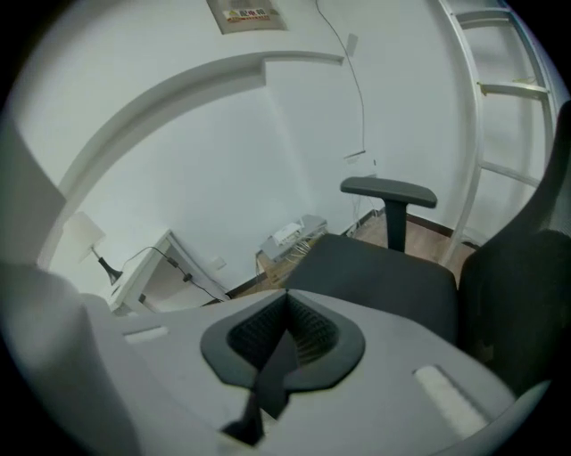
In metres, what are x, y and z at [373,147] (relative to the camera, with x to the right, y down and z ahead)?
(0.684, -0.628, 0.887)

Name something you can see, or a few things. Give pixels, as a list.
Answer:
- lamp (85, 233)

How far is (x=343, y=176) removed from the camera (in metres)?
0.965

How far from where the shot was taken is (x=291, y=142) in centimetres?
79.8

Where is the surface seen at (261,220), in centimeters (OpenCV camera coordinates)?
(-18.2, -3.4, 91.8)

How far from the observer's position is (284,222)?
99.4 centimetres

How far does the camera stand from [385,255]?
1.069 ft

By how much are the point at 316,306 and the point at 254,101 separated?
98.9 centimetres

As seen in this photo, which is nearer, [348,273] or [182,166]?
[348,273]

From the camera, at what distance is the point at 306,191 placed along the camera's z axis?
3.208 feet

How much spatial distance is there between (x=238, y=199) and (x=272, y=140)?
429 mm

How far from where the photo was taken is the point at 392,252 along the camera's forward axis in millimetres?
322

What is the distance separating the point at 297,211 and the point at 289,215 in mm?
71

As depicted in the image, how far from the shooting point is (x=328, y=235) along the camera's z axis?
0.455 metres

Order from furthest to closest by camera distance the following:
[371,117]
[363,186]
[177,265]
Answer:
[371,117], [177,265], [363,186]

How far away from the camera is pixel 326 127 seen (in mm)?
798

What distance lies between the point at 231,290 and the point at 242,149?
1054 millimetres

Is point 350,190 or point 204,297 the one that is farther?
point 204,297
